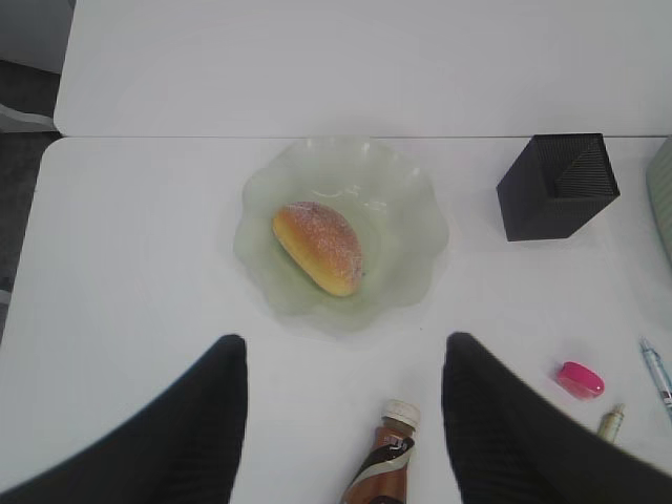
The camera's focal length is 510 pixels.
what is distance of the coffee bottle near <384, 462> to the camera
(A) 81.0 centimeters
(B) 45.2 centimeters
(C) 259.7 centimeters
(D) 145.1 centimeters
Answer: B
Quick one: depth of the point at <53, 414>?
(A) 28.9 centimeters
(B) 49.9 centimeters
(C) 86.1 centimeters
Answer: B
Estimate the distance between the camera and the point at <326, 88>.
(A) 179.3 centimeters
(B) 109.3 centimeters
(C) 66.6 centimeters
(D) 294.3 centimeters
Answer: C
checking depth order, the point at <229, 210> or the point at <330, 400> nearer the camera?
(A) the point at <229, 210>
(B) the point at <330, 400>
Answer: B
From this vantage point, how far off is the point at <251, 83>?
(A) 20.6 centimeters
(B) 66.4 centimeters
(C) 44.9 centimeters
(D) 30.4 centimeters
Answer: B
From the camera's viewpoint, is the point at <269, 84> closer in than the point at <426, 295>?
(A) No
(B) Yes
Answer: A
